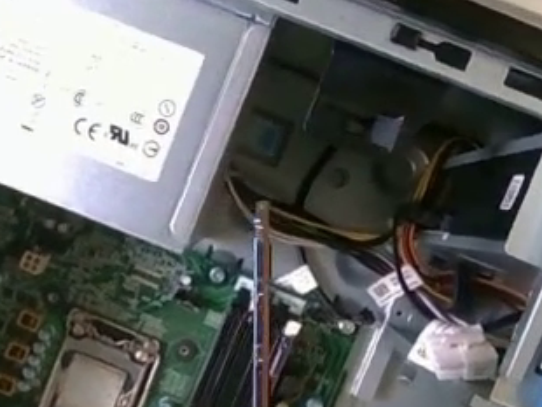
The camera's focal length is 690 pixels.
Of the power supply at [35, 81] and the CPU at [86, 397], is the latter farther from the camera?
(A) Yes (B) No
A
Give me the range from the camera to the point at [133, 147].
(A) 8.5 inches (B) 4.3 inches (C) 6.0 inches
A
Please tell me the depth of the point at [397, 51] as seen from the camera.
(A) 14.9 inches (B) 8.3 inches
B
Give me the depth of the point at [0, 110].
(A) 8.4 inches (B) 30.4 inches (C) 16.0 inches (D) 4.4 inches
A
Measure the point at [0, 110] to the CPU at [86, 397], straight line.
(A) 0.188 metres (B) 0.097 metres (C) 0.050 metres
A
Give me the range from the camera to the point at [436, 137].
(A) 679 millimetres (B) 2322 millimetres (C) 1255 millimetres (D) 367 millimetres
D
